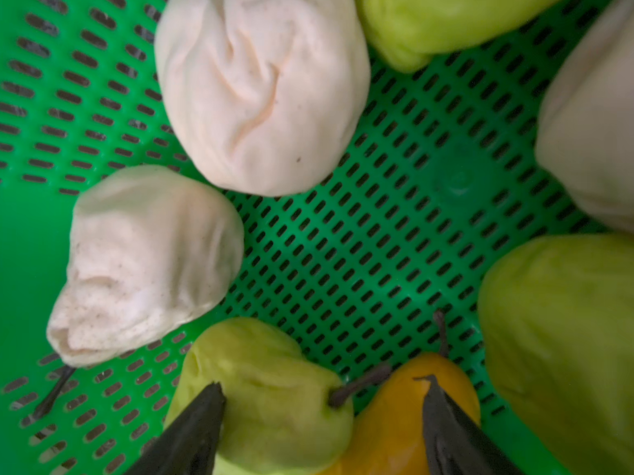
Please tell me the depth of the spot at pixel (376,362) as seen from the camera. Approximately 136 mm
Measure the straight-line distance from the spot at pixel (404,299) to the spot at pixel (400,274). Approximately 12 mm
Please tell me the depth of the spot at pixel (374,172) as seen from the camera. Approximately 127 mm
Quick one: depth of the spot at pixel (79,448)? Approximately 108 mm
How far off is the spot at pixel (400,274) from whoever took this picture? Approximately 128 mm
